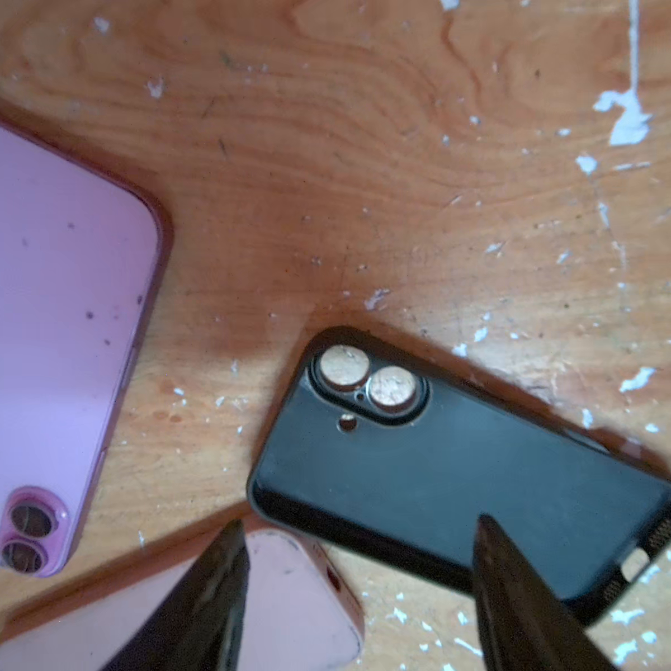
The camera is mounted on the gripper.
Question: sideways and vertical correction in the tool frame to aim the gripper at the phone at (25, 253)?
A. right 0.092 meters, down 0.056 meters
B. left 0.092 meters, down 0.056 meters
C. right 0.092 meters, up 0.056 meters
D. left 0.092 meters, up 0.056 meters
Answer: D

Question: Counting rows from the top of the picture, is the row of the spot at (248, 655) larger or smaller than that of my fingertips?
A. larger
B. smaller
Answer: A

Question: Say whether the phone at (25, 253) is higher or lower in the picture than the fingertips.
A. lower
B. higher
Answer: B

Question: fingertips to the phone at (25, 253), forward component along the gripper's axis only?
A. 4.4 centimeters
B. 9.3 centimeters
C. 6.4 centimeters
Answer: A

